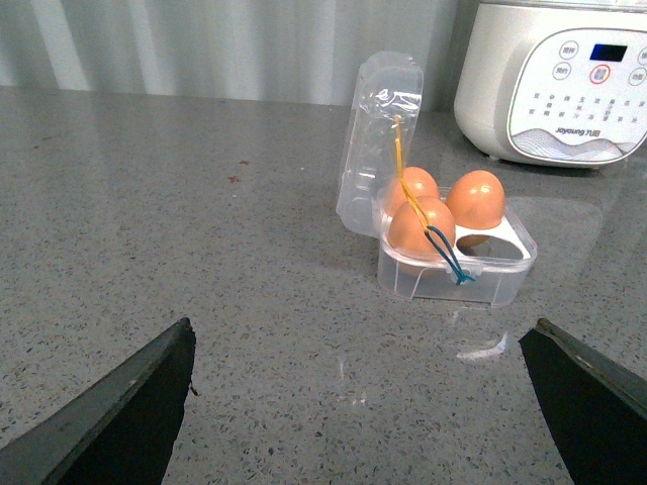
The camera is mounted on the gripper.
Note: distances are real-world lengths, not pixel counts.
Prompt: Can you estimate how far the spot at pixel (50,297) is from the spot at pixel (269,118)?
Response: about 44.6cm

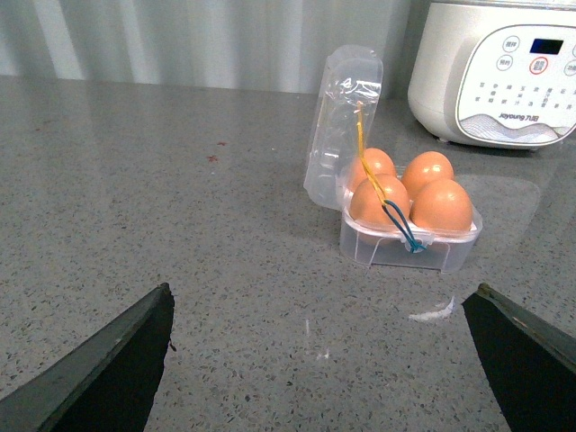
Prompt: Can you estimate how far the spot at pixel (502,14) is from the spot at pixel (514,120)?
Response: about 11.8cm

